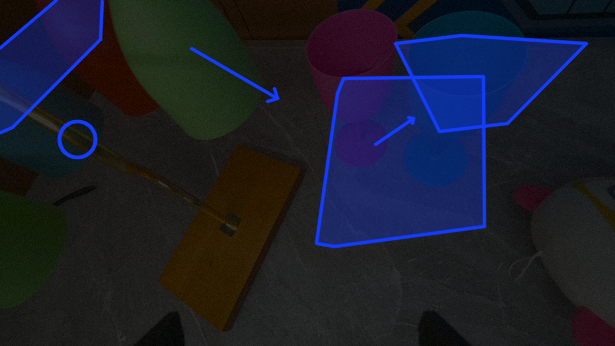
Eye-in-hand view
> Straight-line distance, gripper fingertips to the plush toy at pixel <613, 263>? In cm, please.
26.1 centimeters
